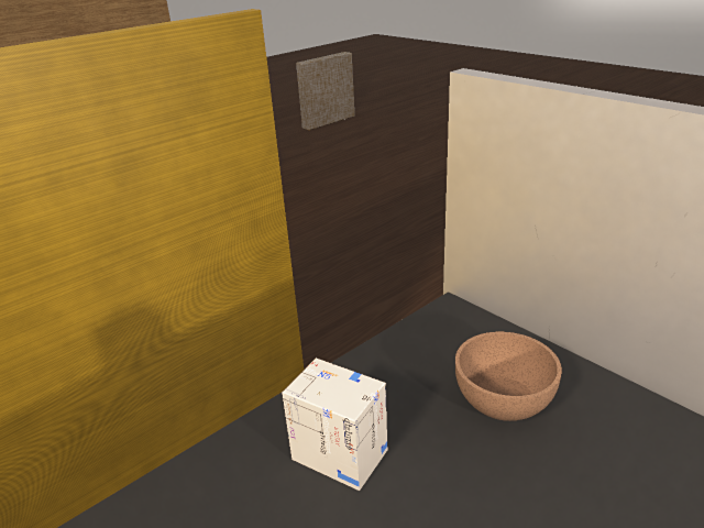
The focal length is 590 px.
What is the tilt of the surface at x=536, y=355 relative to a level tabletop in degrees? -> 81°
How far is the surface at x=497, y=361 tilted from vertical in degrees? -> 30°
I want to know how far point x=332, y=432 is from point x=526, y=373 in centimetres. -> 20.4 centimeters
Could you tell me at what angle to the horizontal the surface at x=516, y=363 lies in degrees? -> 61°
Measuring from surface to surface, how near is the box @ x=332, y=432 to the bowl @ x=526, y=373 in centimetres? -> 7.4 centimeters
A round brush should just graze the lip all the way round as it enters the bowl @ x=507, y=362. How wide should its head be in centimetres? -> 8.2 centimeters
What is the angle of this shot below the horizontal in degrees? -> 30°
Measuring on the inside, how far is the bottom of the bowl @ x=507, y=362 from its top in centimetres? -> 3.9 centimeters
